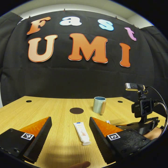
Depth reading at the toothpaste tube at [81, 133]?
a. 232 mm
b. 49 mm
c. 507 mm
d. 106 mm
a
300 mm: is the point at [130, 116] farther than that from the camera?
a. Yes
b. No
a
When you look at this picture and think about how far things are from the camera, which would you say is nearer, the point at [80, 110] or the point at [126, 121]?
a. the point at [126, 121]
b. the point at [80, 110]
a
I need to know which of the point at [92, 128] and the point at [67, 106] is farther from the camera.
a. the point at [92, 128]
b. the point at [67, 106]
b
